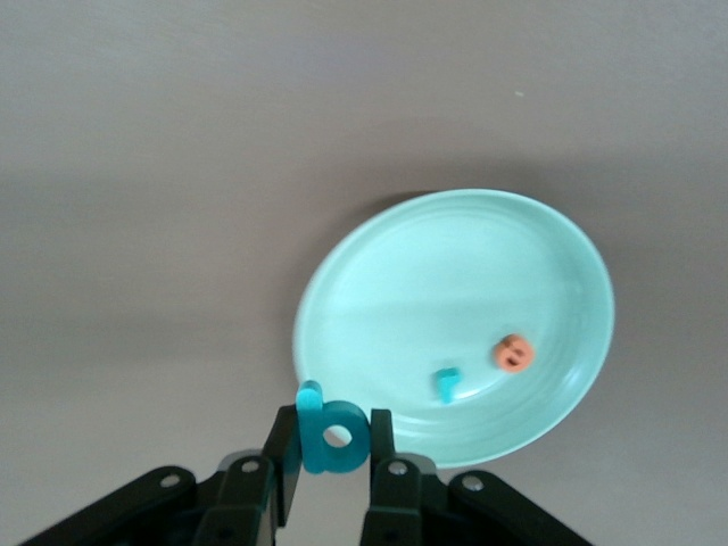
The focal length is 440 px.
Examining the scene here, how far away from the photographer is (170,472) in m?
0.112

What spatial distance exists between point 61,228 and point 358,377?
0.206 meters

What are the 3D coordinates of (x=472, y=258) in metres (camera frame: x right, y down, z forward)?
(0.066, -0.010, 0.276)

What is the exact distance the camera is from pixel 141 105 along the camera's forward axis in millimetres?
236

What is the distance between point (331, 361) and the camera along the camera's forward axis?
29.1 centimetres

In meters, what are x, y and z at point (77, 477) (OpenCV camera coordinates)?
(-0.222, 0.156, 0.335)

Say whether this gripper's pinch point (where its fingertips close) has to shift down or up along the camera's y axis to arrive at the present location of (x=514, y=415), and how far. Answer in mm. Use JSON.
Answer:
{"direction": "down", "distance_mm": 41}

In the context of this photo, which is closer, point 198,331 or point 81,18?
point 81,18

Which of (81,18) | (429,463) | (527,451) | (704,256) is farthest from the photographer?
(527,451)

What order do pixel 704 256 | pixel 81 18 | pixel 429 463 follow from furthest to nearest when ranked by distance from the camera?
pixel 704 256 → pixel 81 18 → pixel 429 463

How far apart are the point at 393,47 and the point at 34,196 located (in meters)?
0.220

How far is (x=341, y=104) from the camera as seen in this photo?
0.791ft

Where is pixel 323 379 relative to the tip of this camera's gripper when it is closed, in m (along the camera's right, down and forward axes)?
(-0.018, 0.009, 0.125)

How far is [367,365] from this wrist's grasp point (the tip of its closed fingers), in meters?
0.138

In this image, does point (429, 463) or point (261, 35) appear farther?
point (261, 35)

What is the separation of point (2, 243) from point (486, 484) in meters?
0.301

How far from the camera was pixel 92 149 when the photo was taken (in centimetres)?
24.4

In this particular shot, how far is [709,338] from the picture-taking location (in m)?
0.311

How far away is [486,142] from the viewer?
0.253 metres

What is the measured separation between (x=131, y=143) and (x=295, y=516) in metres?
0.307

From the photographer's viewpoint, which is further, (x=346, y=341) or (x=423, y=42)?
(x=346, y=341)

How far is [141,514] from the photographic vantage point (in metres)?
0.098

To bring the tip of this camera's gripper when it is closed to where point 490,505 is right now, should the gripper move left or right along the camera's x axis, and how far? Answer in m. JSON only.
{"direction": "right", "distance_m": 0.039}

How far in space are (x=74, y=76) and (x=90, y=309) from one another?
13.9 cm

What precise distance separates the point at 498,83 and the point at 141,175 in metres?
0.208

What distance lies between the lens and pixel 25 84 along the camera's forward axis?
0.754 ft

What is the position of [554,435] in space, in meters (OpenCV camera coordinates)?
(0.146, 0.125, 0.340)
